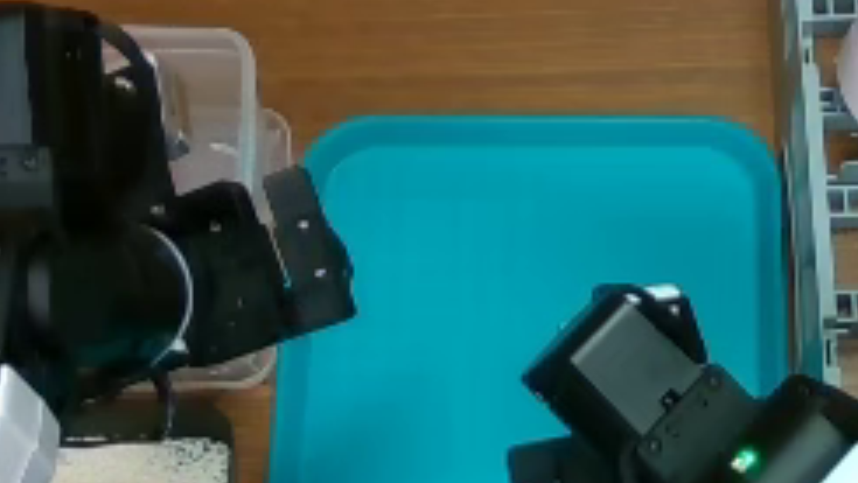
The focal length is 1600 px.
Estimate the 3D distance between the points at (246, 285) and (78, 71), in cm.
11.8
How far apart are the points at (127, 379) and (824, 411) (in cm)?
28.7
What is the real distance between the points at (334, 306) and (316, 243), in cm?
2.7
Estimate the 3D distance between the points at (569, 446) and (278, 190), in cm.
18.1
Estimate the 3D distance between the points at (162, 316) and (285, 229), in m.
0.074
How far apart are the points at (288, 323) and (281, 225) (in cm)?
4.2
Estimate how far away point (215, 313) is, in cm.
64.8
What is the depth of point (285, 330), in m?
0.649
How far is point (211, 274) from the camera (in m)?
0.647
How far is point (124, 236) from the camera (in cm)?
59.8
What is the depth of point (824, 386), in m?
0.601
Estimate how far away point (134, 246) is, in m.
0.598
